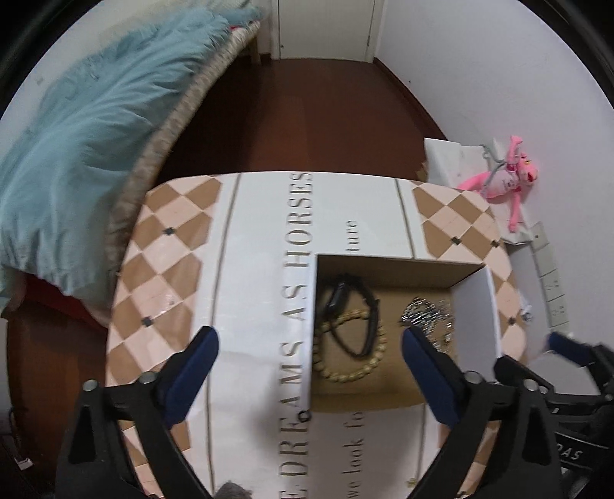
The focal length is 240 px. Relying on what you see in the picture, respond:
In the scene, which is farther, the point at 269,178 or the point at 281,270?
the point at 269,178

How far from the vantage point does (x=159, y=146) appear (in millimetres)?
378

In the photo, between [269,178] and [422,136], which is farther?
[422,136]

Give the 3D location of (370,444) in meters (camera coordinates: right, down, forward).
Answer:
(0.062, 0.185, 0.178)

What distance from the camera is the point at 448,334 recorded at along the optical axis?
0.223m

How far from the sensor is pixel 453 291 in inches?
9.36

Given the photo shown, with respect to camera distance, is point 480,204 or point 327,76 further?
point 327,76

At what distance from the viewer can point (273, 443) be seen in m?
0.178

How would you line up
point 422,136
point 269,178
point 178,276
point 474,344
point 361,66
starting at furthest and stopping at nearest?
1. point 361,66
2. point 422,136
3. point 269,178
4. point 178,276
5. point 474,344

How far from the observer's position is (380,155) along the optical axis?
0.976 m

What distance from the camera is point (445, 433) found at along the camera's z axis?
17.7 cm

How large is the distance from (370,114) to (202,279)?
52.03 inches

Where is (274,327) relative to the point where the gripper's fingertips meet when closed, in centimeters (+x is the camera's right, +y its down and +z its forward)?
(-3.4, 3.2, 9.7)

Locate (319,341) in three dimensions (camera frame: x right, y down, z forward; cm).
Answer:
(1.1, 7.8, 22.1)

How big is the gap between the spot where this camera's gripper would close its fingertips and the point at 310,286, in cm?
4.5

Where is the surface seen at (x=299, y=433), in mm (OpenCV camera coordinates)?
(-8, 167, 184)

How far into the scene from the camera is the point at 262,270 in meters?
0.252

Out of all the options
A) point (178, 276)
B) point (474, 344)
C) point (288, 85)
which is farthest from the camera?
point (288, 85)

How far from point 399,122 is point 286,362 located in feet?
4.564

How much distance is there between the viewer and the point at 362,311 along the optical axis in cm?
23.0

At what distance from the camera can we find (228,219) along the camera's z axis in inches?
10.90

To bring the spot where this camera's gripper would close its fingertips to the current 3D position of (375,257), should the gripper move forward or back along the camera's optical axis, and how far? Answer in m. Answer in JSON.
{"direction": "forward", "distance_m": 0.055}

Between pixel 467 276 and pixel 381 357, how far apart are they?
0.415ft

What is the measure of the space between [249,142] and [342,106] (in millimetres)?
602

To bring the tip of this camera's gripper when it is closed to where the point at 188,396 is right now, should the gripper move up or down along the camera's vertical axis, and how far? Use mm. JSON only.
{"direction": "down", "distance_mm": 19}

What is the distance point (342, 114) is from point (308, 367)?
1303 millimetres
